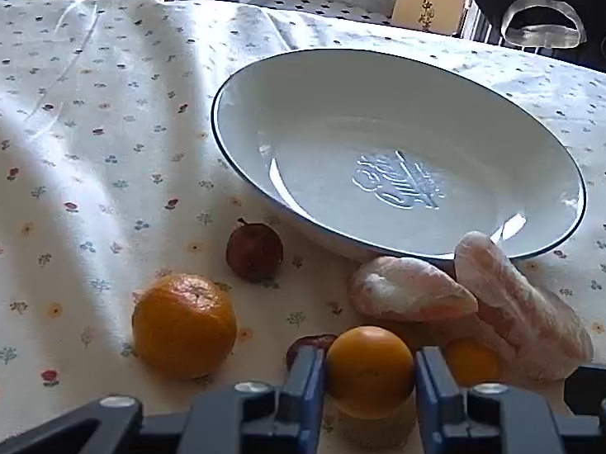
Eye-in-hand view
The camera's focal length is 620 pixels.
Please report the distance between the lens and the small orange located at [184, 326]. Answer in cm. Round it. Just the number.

21

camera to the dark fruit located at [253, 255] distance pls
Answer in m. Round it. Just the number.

0.26

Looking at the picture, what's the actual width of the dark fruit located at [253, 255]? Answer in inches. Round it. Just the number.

1

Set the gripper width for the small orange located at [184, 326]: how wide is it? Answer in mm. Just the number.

38

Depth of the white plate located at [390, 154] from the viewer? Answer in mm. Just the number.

374

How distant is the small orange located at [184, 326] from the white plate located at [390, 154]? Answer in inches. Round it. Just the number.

8

